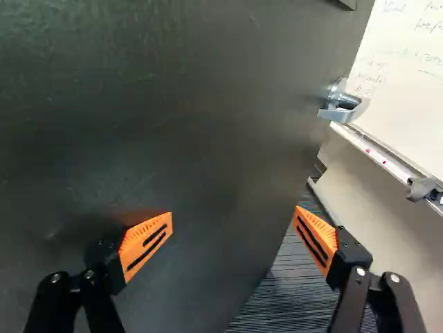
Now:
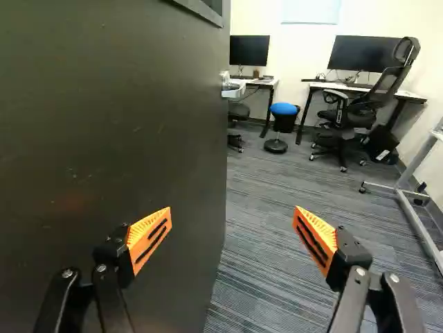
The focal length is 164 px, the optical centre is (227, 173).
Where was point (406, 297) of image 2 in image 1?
on the gripper
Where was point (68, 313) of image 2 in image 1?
on the gripper
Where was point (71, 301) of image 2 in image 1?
on the gripper
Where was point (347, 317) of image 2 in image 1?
on the gripper
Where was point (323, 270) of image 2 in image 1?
on the gripper
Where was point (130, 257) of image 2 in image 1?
on the gripper
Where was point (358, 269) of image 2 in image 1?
on the gripper
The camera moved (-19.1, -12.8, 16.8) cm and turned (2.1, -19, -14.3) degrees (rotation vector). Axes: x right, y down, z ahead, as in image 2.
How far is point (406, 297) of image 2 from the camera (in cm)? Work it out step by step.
Match in image 1: it moves with the camera, so can't triangulate
Depth ≈ 8.4 cm
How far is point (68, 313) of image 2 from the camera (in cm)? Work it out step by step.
Match in image 1: it moves with the camera, so can't triangulate
Depth ≈ 8.3 cm
